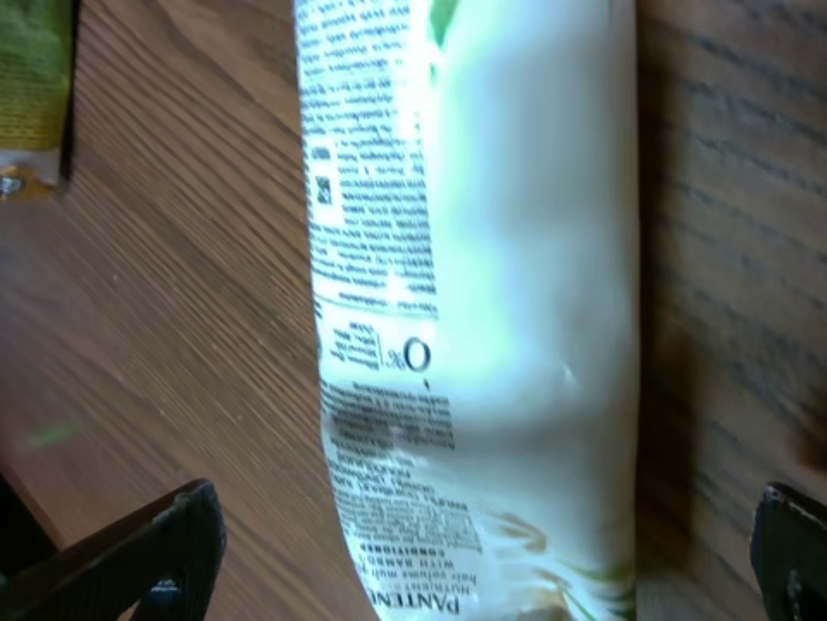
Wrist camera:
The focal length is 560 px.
Prompt: Determine the vertical component, in the gripper camera image, of the green packet's offset from the gripper's pointing line. Measure in cm.
Response: up: 7.6

Prompt: Across and up/down, how far is the white tube at (467, 94) from where the TCP is pointing, in cm?
Response: left: 0.2, up: 6.6

Prompt: From this vantage point, how far off is the white tube at (467, 94), in cm? Digits only.
Response: 7.8

Prompt: The green packet, left of the hand or right of it?
Response: left

